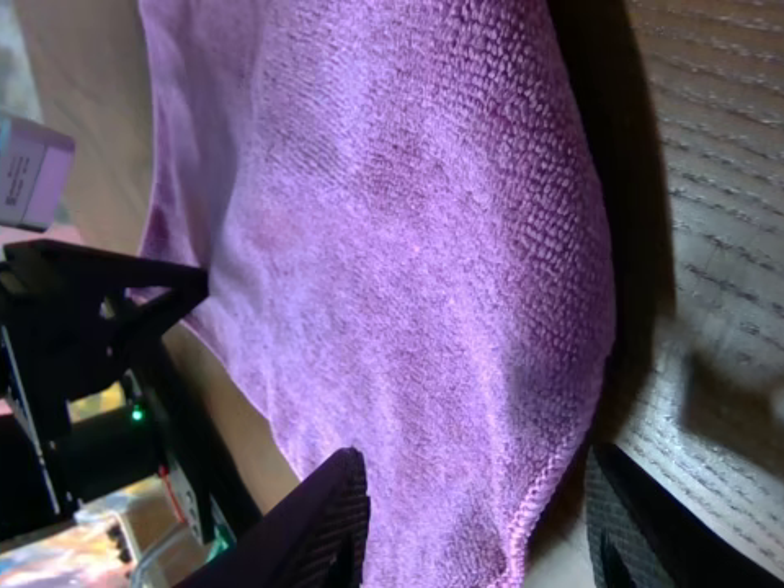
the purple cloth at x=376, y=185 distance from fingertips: 81 millimetres
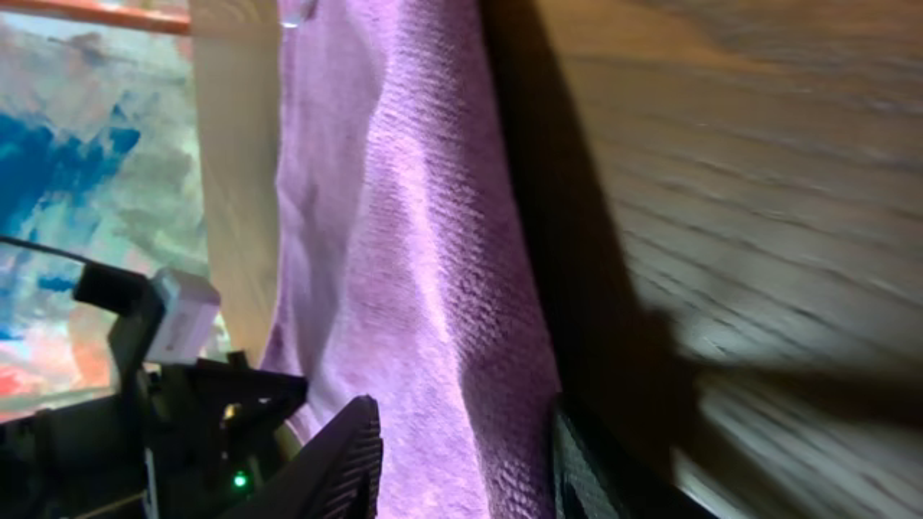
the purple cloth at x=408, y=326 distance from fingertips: 69 millimetres
